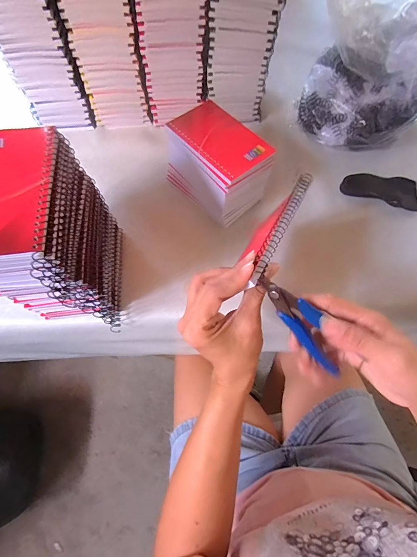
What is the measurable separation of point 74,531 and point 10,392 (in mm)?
461

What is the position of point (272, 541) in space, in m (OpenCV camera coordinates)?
(0.054, 0.221, 0.256)

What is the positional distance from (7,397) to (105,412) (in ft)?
1.05

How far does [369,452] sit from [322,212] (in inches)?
13.73

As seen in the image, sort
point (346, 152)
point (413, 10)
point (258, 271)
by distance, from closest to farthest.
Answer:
point (258, 271) → point (413, 10) → point (346, 152)

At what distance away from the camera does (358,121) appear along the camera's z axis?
17.03 inches

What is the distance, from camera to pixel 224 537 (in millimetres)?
281

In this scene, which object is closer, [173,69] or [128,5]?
[128,5]

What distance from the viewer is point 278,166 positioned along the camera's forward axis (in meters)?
0.49

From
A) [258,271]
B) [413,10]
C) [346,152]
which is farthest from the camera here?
[346,152]

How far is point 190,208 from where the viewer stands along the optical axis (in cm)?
44.2

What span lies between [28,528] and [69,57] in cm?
118.2

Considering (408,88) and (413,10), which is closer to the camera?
(413,10)

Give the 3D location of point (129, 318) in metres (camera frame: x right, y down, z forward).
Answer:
(-0.099, 0.050, 0.376)

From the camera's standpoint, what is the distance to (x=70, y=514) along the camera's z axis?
2.962 feet

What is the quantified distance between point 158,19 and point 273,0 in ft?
0.47

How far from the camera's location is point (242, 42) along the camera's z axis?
0.40 metres

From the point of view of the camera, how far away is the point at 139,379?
1.08m

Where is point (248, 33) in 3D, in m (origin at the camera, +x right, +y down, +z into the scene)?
(0.053, -0.330, 0.391)

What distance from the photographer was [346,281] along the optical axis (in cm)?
39.9

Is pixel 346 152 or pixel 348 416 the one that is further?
pixel 346 152

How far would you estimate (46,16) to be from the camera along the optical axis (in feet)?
1.18

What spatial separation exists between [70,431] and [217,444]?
934 millimetres
